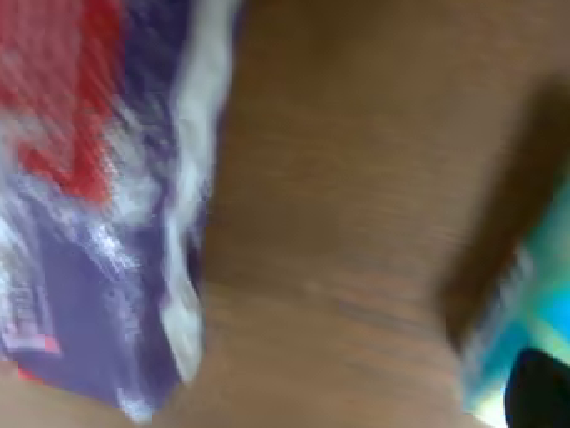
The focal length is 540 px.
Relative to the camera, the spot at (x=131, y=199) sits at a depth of 0.11 metres.
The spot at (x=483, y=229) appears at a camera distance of 0.16 metres.
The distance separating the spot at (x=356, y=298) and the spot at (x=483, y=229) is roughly 0.04 metres.
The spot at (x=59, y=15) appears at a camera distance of 0.10 metres.
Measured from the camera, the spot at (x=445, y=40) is 0.14 metres away.
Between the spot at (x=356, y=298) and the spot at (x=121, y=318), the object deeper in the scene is the spot at (x=356, y=298).
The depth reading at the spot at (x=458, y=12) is 0.14 metres.
